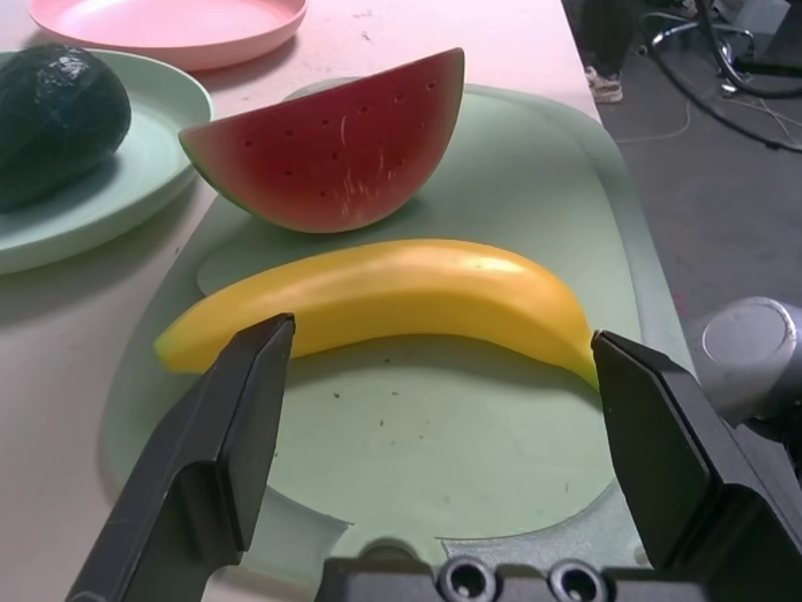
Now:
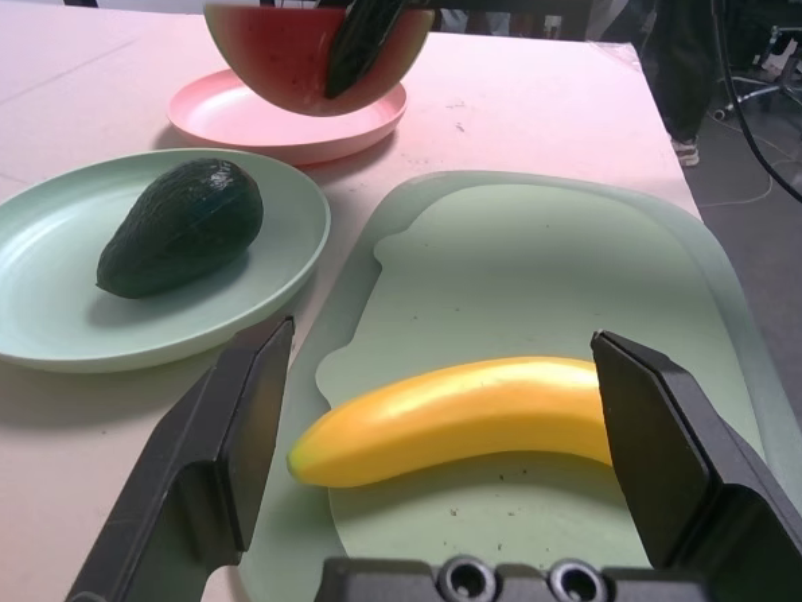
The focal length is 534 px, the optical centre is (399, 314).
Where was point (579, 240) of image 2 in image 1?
[479, 142]
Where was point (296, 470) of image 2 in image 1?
[162, 358]
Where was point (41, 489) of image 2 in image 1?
out of view
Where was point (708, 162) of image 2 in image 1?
[631, 98]
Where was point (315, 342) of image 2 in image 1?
[199, 245]
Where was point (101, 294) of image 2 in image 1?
out of view
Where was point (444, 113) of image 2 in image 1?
[349, 22]
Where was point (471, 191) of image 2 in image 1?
hidden
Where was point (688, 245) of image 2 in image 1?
[585, 145]
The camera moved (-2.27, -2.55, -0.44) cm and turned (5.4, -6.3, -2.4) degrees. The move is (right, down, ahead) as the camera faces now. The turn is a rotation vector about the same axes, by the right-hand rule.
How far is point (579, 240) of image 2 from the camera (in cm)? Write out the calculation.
Match in image 1: (479, 142)
Lens distortion: small
With the camera's turn undone = (479, 142) rotated by (-5.4, 6.3, 2.4) degrees = (544, 197)
Shift in y = 197 - 240 = -43 px
Pixels from centre = 197 - 314 = -117 px
Depth = (focal length * move down - pixels from centre * move ahead) / shift = (534 * (-2.55) - (-117) * (-0.44)) / (-43) = (-1361.7 - 51.48) / (-43) = -1413.18 / (-43) = 32.9 cm
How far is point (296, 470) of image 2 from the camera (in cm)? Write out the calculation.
Match in image 1: (162, 358)
Lens distortion: small
With the camera's turn undone = (162, 358) rotated by (-5.4, 6.3, 2.4) degrees = (225, 398)
Shift in y = 398 - 470 = -72 px
Pixels from centre = 398 - 314 = 84 px
Depth = (focal length * move down - pixels from centre * move ahead) / shift = (534 * (-2.55) - 84 * (-0.44)) / (-72) = (-1361.7 - (-36.96)) / (-72) = -1324.74 / (-72) = 18.4 cm
